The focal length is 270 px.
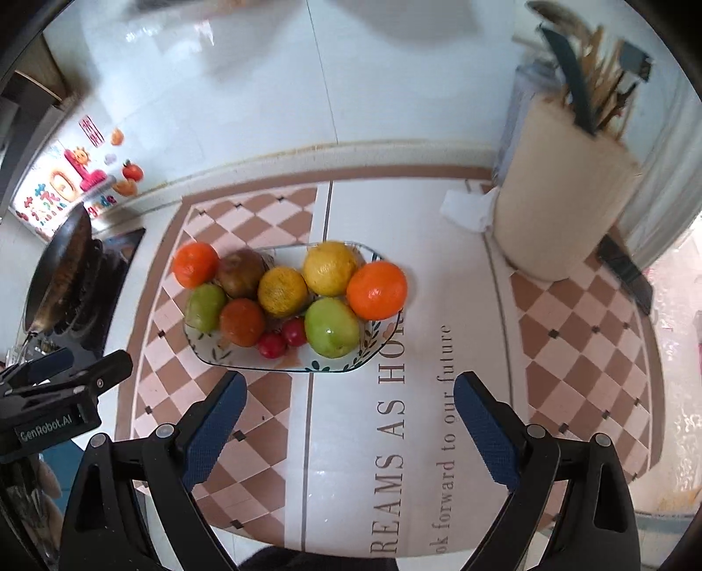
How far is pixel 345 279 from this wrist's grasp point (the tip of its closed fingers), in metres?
0.163

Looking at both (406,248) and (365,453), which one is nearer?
(365,453)

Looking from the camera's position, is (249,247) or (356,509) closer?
(356,509)

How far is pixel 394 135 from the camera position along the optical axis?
1.249 ft

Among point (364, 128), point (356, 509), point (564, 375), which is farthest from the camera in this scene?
point (364, 128)

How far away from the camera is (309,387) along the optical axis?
0.947 ft

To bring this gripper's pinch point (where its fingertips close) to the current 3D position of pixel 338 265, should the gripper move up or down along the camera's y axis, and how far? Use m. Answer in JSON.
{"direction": "up", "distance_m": 0.070}

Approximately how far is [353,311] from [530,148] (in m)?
0.261

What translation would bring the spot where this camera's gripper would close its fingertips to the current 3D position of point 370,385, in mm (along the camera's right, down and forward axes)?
(22, 57, 152)

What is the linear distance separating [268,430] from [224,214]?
14.34 inches

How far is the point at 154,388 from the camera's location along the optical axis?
0.308m

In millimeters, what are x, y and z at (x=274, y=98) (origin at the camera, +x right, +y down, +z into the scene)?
(-113, -302, 317)

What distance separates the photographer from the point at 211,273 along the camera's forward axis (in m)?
0.311

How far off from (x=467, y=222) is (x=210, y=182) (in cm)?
47.1

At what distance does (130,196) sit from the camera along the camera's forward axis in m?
0.461

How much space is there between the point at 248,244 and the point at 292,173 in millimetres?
162

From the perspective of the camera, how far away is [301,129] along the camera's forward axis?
14.72 inches

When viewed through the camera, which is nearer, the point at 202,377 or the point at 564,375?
the point at 564,375

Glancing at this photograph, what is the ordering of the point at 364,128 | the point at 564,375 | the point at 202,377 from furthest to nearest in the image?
1. the point at 364,128
2. the point at 202,377
3. the point at 564,375

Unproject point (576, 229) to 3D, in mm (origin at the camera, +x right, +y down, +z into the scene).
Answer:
(246, -75, 209)

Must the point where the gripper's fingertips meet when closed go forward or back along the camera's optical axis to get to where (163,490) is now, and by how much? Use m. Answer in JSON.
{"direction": "back", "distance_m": 0.085}

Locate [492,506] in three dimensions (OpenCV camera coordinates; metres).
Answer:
(0.157, 0.226, 0.199)

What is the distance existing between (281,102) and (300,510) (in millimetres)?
540

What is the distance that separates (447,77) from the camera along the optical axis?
27.0 cm

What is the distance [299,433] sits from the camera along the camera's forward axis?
0.267 meters

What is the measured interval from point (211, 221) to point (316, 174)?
0.207m

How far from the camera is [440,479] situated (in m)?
0.226
